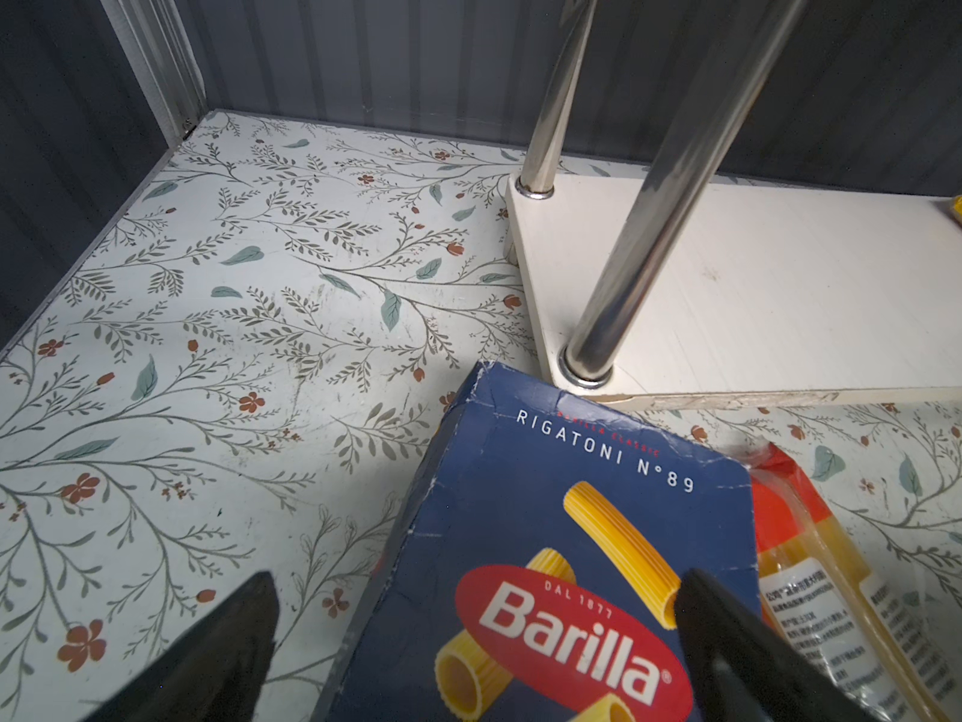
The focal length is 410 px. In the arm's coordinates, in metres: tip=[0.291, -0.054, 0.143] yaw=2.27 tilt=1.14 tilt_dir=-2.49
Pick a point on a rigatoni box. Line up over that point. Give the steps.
Rigatoni box: at (493, 500)
Where the gripper would land: (456, 633)
Gap right in the image ~ 0.015 m
Gap up in the image ~ 0.046 m
Image right, in the arm's axes = (cos(yaw), sin(yaw)) = (cos(2.27), sin(2.27)) = (-0.644, 0.765)
Image up, in the arm's axes = (-sin(yaw), cos(yaw)) = (-0.765, -0.644)
Move = gap right * image right + gap up * image up = 0.015 * (-0.644, 0.765) + 0.046 * (-0.765, -0.644) = (-0.045, -0.018) m
Goal = tip + move = (0.291, -0.054) + (-0.045, -0.018) = (0.246, -0.072) m
Length of the move = sqrt((-0.045)**2 + (-0.018)**2) = 0.048 m
Already lined up (within 0.02 m)? 0.048 >= 0.02, so no
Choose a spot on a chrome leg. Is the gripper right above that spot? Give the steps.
Chrome leg: at (648, 238)
Where the gripper would land: (456, 633)
Gap right in the image ~ 0.062 m
Gap up in the image ~ 0.105 m
Image right, in the arm's axes = (cos(yaw), sin(yaw)) = (cos(2.27), sin(2.27)) = (-0.644, 0.765)
Image up, in the arm's axes = (-sin(yaw), cos(yaw)) = (-0.765, -0.644)
Move = gap right * image right + gap up * image up = 0.062 * (-0.644, 0.765) + 0.105 * (-0.765, -0.644) = (-0.120, -0.020) m
Goal = tip + move = (0.291, -0.054) + (-0.120, -0.020) = (0.171, -0.074) m
Length of the move = sqrt((-0.120)**2 + (-0.020)**2) = 0.122 m
Lined up (within 0.02 m)? 0.122 >= 0.02, so no
